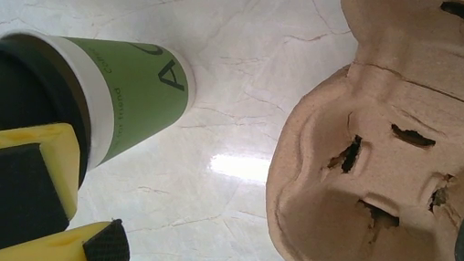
If I crop a thin strip at a time from the right side, which of the cup carrier located at column 437, row 65 or the coffee cup located at column 134, row 94 stays in the picture longer?
A: the coffee cup
B: the cup carrier
A
Suppose the coffee cup located at column 134, row 94 and the cup carrier located at column 437, row 65 swapped spots. In the image, which side of the cup carrier located at column 437, row 65 would the coffee cup located at column 134, row 94 then be on: right or left?
A: right
B: left
A
